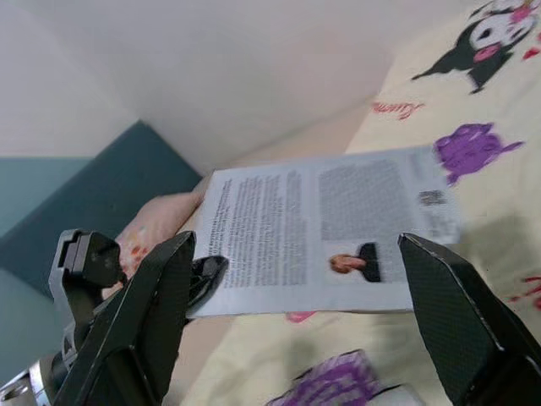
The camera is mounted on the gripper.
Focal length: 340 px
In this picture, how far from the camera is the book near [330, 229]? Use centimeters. Roughly 23.5 centimeters from the viewpoint.
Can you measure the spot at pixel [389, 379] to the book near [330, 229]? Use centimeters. It's about 14.5 centimeters.
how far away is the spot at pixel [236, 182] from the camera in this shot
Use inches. The depth is 11.1 inches.
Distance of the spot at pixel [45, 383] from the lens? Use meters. Roughly 0.208 meters from the viewpoint.
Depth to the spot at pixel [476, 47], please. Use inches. 24.7 inches or so.
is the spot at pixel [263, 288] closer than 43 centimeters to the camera yes
